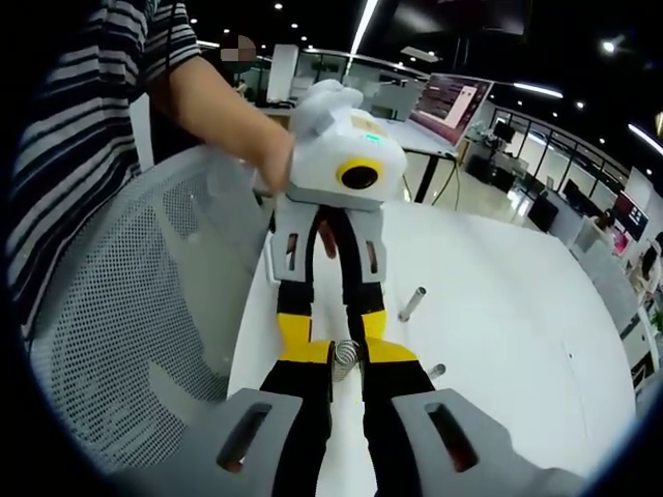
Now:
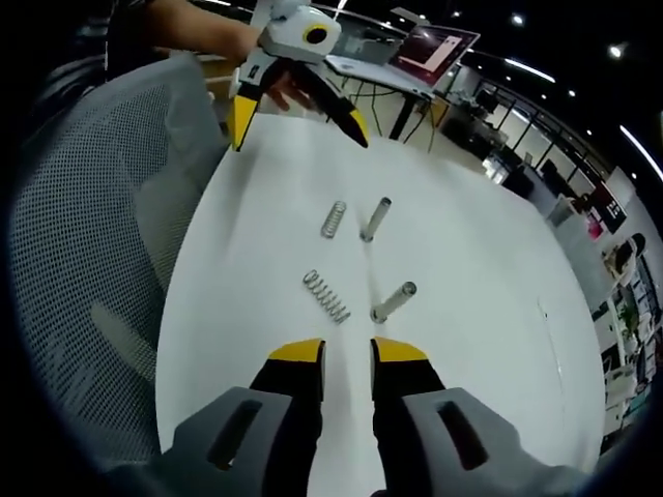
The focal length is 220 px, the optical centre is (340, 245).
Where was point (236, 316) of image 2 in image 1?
hidden
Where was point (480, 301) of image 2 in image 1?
[505, 360]
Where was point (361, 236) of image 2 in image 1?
[399, 316]
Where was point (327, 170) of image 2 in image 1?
hidden
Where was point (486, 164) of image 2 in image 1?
[510, 195]
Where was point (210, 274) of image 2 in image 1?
[269, 358]
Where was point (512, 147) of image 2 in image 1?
[533, 173]
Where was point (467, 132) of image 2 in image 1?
[489, 166]
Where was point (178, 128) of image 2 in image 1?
[222, 213]
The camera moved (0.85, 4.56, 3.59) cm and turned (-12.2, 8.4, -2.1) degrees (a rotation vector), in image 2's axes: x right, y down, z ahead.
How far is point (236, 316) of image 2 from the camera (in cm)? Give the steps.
In image 1: hidden, so can't triangulate
Estimated depth ≈ 15.8 cm
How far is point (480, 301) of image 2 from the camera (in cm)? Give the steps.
In image 1: (505, 360)
Lens distortion: too large to triangulate
Estimated depth ≈ 24.8 cm
